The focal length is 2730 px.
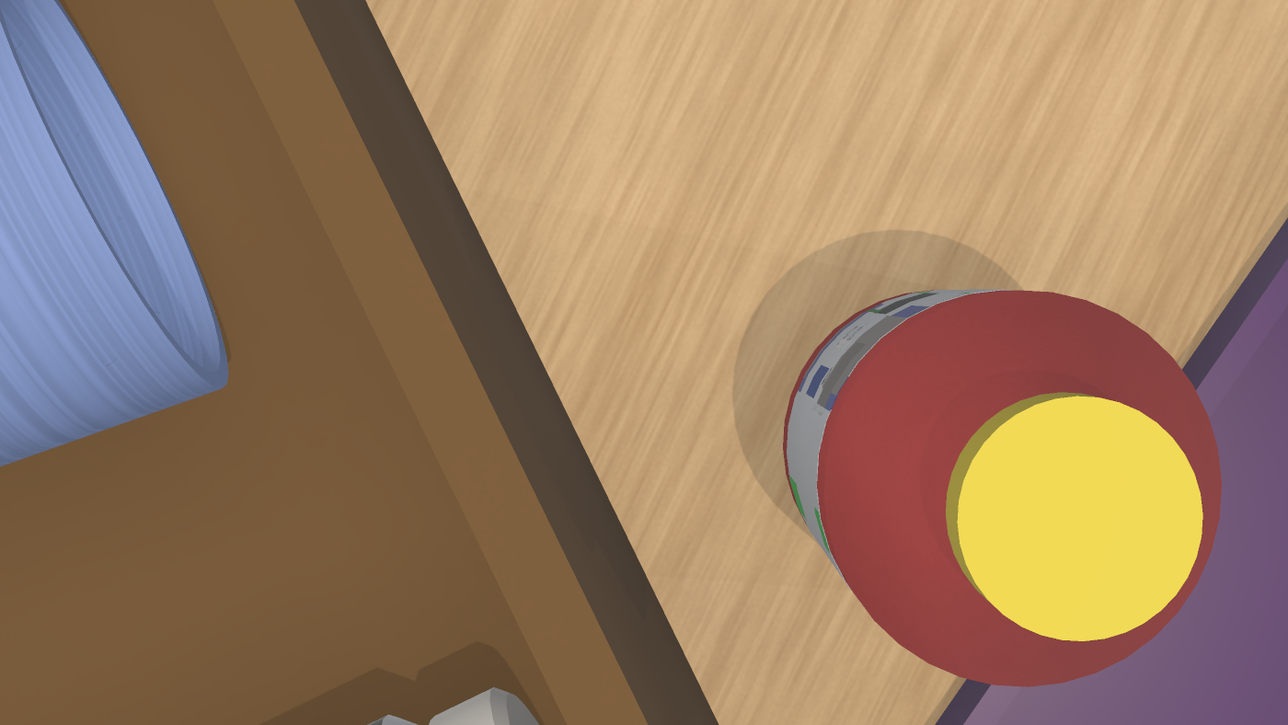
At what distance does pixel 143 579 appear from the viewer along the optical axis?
1.629ft

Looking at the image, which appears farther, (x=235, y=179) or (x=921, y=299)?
(x=235, y=179)

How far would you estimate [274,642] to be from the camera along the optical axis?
0.497 meters

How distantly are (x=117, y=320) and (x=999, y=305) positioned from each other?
0.137 metres

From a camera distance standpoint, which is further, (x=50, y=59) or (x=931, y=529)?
(x=50, y=59)

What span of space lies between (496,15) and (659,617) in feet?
0.374

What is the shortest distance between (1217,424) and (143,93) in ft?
0.668

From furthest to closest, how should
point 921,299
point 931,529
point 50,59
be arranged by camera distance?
point 50,59 → point 921,299 → point 931,529

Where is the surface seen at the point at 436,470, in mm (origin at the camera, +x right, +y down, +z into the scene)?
(-38, 20, 496)

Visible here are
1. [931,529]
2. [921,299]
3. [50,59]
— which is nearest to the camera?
[931,529]

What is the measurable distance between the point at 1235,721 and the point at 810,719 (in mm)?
77

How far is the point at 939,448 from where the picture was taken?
0.358 metres

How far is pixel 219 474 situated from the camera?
49.6 cm

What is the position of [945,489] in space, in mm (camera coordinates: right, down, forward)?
(39, 17, 354)

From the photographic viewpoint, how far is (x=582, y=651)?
1.080 ft

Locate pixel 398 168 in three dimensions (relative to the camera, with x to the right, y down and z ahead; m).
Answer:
(-0.033, -0.026, 0.367)

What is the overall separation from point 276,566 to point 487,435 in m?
0.177

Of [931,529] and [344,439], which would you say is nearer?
[931,529]

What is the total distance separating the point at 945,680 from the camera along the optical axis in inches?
19.68

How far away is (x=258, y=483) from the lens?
19.52 inches

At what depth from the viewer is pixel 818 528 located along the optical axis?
417mm

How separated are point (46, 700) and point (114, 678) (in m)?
0.013

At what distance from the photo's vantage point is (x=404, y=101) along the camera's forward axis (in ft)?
1.514
